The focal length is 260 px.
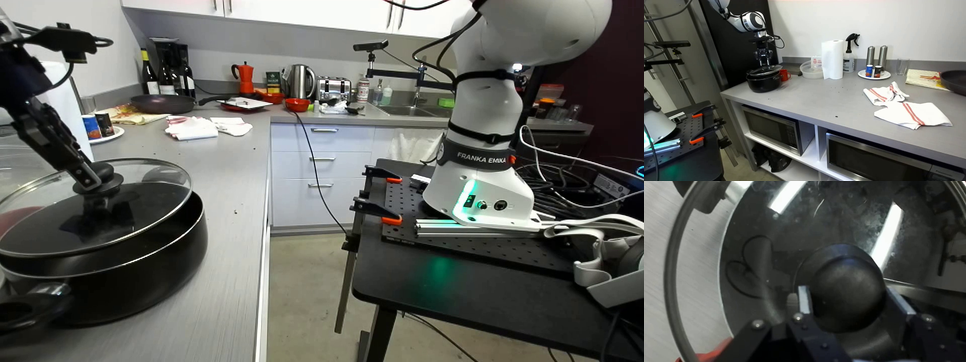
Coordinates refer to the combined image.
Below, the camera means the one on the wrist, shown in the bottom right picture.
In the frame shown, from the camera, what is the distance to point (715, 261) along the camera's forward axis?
13.13 inches

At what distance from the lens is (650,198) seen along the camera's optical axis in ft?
1.084

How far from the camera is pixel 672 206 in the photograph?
1.086 feet

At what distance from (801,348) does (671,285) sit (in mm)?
131

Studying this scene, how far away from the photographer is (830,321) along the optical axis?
0.510ft

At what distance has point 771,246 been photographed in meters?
0.198

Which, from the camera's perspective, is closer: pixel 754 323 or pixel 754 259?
pixel 754 323

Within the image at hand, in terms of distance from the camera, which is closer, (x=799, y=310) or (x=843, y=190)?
(x=799, y=310)

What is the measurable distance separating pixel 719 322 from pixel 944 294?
0.259 metres

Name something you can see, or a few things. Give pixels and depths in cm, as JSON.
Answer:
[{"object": "knob", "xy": [848, 288], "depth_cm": 15.3}]

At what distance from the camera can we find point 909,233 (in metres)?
0.206

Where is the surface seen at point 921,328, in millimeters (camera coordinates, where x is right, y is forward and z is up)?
(52, 118, -26)

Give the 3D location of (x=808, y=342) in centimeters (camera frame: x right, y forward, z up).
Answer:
(0.1, 10.0, -2.7)

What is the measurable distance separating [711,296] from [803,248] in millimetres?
188

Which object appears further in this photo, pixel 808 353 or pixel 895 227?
pixel 895 227

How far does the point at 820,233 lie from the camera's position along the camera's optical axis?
0.198 meters

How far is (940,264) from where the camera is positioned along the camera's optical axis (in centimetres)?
21.0

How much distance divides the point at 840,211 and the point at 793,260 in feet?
0.167
